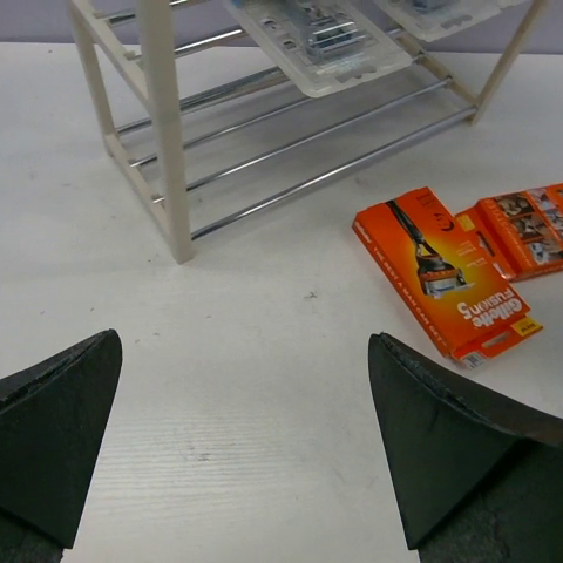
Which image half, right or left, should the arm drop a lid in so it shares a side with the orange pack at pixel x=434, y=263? right
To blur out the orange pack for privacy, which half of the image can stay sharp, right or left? left
